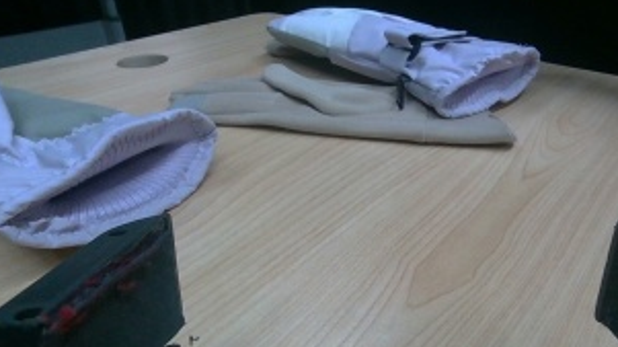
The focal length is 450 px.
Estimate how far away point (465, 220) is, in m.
0.225
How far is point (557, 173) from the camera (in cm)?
26.6
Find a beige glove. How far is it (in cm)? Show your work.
Location: (294, 101)
Opposite edges: (188, 88), (499, 119)
Apparent size = √((499 − 188)² + (119 − 88)²) = 313 px
Physical size ≈ 22.9 cm
Depth = focal length × physical size ÷ apparent size = 450 × 22.9 ÷ 313 = 32.9 cm
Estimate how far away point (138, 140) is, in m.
0.215
